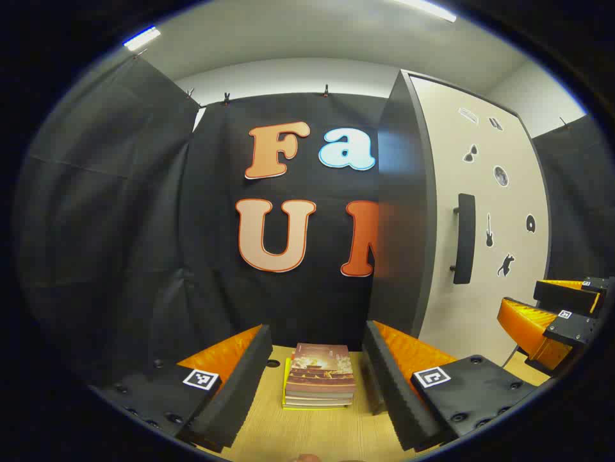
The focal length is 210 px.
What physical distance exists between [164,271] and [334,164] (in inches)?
35.34

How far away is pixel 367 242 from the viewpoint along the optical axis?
776mm

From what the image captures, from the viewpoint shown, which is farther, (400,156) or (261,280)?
(261,280)

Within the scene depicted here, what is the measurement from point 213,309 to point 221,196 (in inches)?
22.62

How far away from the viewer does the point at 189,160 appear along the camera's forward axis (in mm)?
826

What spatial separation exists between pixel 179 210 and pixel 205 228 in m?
0.16

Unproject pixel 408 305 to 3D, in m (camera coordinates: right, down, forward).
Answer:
(0.180, 0.152, 0.320)

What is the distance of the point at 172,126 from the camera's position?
718mm

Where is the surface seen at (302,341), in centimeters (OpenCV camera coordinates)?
(-3.3, 55.7, 80.4)

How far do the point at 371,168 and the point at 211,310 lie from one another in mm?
997

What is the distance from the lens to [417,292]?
0.29 metres

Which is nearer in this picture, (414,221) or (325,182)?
(414,221)

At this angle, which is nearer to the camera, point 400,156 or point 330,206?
point 400,156

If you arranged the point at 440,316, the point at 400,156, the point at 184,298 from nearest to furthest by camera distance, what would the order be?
the point at 440,316 < the point at 400,156 < the point at 184,298

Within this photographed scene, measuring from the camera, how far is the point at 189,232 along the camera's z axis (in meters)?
0.81

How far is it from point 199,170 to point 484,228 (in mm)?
1044

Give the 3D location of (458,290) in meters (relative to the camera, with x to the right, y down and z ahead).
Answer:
(0.246, 0.112, 0.261)

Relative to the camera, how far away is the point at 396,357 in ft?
0.28

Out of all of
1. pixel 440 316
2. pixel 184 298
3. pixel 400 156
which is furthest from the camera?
pixel 184 298

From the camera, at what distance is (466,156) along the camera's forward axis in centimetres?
26.4

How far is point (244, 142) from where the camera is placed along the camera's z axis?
85.1cm

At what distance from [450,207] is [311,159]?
666 millimetres

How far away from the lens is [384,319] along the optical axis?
17.48 inches
